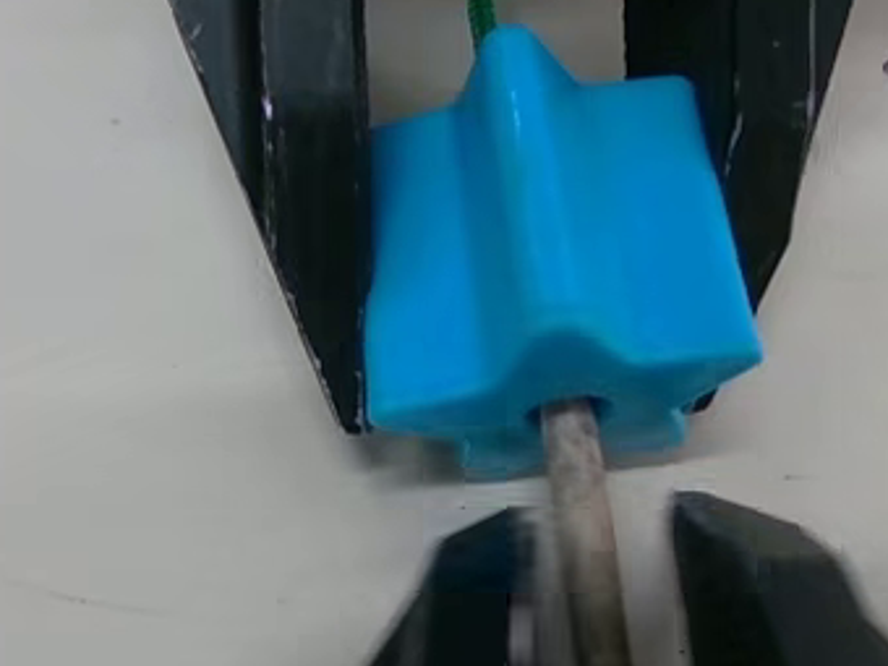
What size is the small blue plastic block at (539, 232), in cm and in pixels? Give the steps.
True span ≈ 3.4 cm
Opposite edges: (505, 30), (567, 396)
Span in pixels = √((567 − 505)² + (396 − 30)²) = 371 px
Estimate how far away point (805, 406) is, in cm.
11.4
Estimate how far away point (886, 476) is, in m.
0.11
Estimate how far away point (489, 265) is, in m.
0.09
